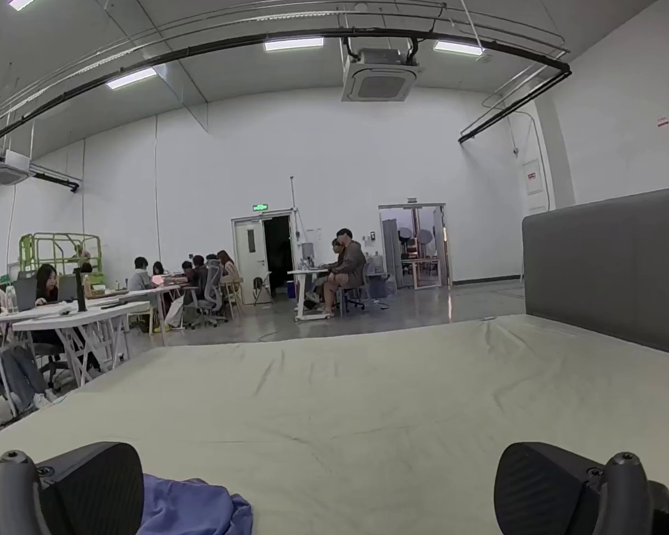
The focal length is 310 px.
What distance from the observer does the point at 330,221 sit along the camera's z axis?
7.25 m

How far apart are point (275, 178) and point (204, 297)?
3662mm

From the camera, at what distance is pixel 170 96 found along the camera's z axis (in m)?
6.22

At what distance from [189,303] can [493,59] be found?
8.22 m

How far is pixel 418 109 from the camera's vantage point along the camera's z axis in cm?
737.4

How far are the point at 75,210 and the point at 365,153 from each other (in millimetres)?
7938

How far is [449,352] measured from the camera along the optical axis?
1.02m

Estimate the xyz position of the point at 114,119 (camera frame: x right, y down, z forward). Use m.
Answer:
(-5.660, -4.051, 6.283)

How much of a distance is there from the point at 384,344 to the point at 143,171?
8.06 meters

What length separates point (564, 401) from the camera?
547mm

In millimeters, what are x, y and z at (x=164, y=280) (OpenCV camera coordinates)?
(-2804, 173, 4671)

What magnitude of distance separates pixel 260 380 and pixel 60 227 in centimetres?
947.6

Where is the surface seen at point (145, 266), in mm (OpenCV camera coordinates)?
(-3104, -55, 4538)

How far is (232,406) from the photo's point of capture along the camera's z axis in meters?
0.72

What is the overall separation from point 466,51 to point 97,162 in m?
9.55

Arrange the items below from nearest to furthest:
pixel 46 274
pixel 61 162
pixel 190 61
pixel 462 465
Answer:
pixel 462 465
pixel 46 274
pixel 190 61
pixel 61 162

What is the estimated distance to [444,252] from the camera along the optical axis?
7511 millimetres

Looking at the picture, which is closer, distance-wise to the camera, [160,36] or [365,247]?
[160,36]

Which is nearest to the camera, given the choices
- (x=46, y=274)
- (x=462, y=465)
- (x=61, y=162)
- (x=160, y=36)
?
(x=462, y=465)

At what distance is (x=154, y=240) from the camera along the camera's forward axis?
269.79 inches

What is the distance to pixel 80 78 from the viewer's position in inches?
161.21

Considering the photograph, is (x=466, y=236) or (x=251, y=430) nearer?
(x=251, y=430)

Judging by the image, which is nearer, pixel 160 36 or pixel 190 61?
pixel 160 36
